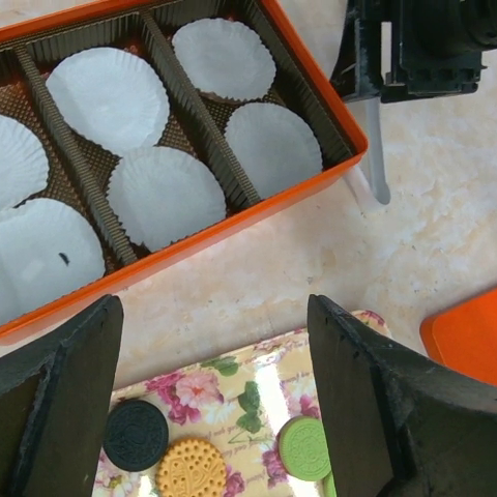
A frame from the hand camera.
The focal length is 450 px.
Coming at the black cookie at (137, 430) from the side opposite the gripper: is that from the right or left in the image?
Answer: left
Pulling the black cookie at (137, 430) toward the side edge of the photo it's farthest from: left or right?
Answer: right
